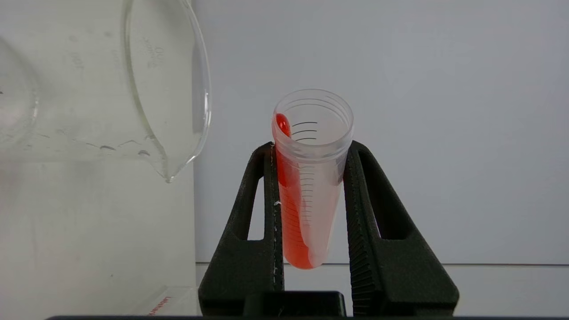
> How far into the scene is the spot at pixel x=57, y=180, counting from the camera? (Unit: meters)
0.184 m
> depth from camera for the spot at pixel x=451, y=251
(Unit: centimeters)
39.2 cm
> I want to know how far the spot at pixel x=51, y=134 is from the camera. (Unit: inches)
7.1 in
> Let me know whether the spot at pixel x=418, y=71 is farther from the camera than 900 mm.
no
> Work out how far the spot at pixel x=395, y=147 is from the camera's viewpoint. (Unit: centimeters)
39.7 cm
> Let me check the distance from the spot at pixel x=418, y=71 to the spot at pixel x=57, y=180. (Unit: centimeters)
41.1 cm
